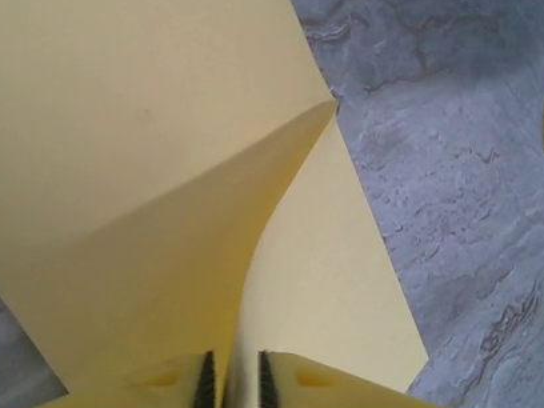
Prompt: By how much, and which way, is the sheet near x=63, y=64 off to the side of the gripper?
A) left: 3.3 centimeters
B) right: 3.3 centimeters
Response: A)

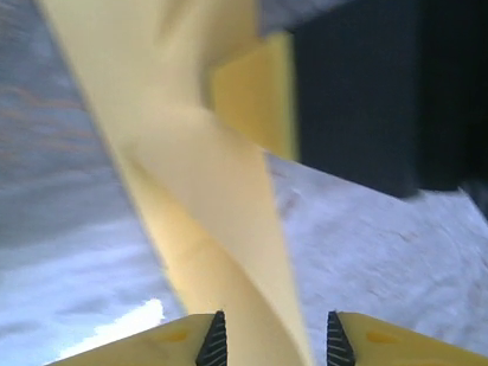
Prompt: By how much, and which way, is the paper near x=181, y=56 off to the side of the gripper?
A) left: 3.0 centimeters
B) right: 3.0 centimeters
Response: A)

